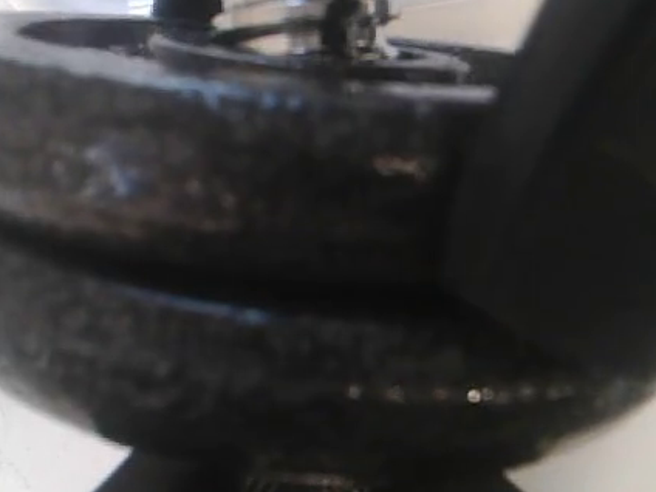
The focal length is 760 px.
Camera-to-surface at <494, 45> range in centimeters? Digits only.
20.5
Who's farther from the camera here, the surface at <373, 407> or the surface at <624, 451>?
surface at <624, 451>
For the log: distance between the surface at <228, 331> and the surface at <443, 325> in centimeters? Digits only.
1.8
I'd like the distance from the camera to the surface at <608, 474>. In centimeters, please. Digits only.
19.2
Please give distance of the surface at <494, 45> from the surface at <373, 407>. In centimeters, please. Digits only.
16.1
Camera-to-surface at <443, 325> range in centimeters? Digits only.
6.5
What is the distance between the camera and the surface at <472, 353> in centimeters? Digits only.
6.5
